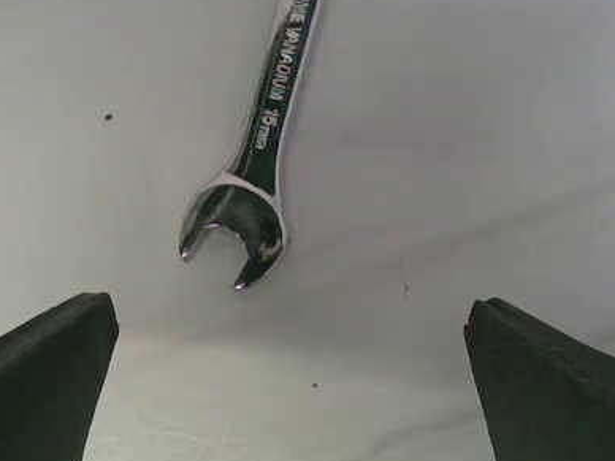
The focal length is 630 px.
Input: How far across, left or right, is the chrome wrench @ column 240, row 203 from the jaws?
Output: Left: 13 millimetres
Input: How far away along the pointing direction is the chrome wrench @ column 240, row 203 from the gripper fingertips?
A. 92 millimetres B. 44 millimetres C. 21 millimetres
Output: B. 44 millimetres
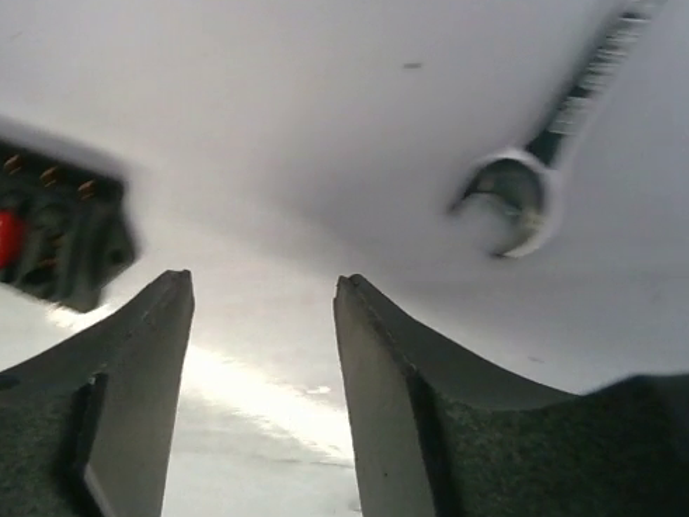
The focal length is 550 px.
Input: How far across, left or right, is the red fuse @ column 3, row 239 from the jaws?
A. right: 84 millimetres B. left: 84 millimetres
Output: B. left: 84 millimetres
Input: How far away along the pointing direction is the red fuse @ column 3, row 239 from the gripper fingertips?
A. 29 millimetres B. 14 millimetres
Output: A. 29 millimetres
